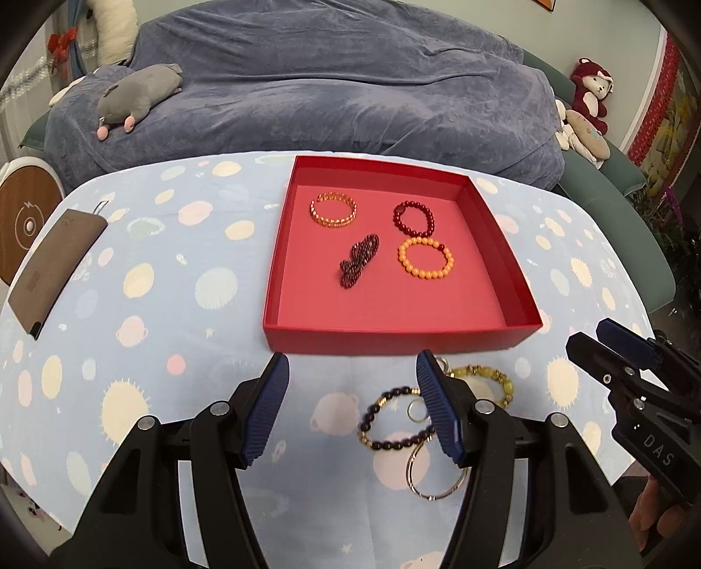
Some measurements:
How far is the surface at (416, 387) from where the picture was taken? Reply in plain English.
0.21 m or so.

The surface at (204, 163) and the red box located at (394, 337): which is further from the camera? Reply in plain English.
The surface at (204, 163), it's more distant.

For the surface at (459, 482) and the blue-covered sofa located at (328, 88), whose distance to the camera is larger? Reply in plain English.
The farther one is the blue-covered sofa located at (328, 88).

The surface at (261, 144) is how far from the camera? Reply in plain English.
It's about 0.72 m away.

Can you tell how far the surface at (396, 123) is from the camera? Reply in plain English.
It's roughly 0.75 m from the lens.

I need to know which is nearer the camera, the surface at (215, 160) or the surface at (519, 135). Reply in plain English.
The surface at (215, 160) is the nearer one.

